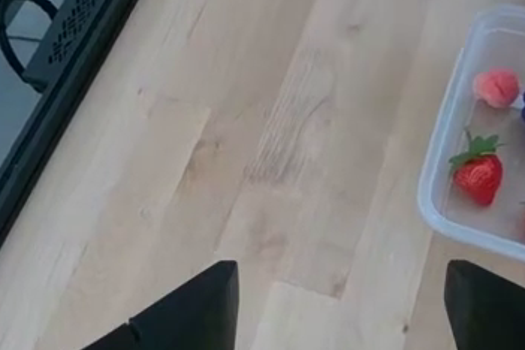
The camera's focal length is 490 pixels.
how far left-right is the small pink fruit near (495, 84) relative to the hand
12.6 cm to the right.
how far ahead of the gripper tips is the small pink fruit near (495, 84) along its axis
Roughly 25.2 cm.
